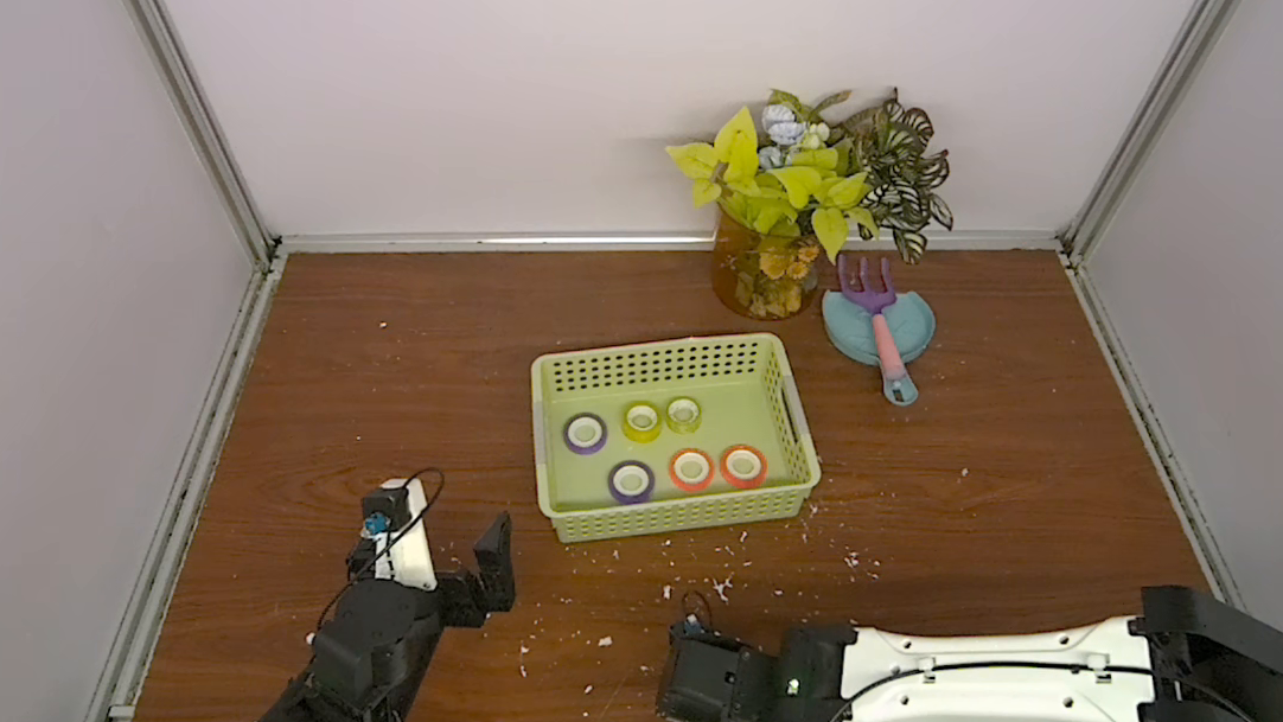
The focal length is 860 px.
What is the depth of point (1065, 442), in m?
1.026
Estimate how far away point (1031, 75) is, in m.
1.054
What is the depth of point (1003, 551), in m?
0.949
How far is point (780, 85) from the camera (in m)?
1.077
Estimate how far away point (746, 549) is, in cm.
94.0
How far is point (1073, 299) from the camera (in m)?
1.186
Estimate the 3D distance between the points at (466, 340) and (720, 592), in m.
0.462
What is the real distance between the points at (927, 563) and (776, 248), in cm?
39.9
